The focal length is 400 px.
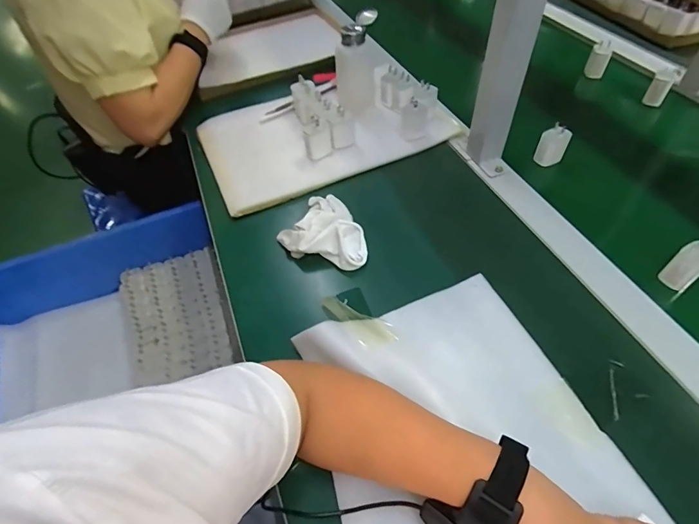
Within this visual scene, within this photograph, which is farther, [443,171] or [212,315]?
[212,315]

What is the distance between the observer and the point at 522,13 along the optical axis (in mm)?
463

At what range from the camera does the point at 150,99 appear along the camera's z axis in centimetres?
64.9

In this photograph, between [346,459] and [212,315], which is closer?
[346,459]

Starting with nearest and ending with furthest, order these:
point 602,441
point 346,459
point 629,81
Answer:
point 346,459 → point 602,441 → point 629,81

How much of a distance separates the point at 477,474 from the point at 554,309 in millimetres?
450

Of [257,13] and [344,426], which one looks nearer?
[344,426]

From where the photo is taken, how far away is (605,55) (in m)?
0.75

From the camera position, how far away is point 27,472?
14.8 cm

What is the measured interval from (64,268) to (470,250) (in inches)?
27.64

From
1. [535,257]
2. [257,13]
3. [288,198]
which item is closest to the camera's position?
[288,198]

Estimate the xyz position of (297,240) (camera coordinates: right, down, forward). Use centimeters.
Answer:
(-6.8, -2.8, 51.4)

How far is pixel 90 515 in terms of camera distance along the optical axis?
6.19 inches

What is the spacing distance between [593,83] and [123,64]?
0.84 metres

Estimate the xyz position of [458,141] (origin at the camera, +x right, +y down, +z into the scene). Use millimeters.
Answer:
(183, -201, 666)

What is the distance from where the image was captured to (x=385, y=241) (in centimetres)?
61.9

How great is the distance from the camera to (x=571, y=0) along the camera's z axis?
979 mm

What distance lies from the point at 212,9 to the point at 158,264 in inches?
19.33

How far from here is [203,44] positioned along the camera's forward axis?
0.76 metres

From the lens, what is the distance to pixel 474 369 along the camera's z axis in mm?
409

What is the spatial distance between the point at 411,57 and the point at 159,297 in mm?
1282

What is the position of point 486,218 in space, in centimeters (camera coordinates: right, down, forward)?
(22.8, -7.2, 65.9)

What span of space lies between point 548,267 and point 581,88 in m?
0.42
